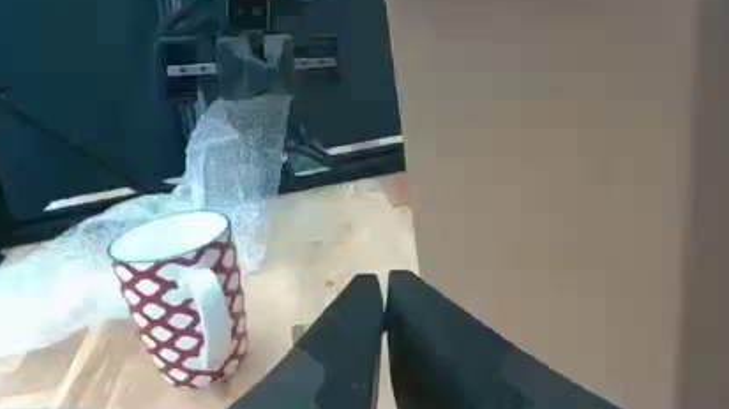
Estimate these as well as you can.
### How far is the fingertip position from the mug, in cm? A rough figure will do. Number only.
28

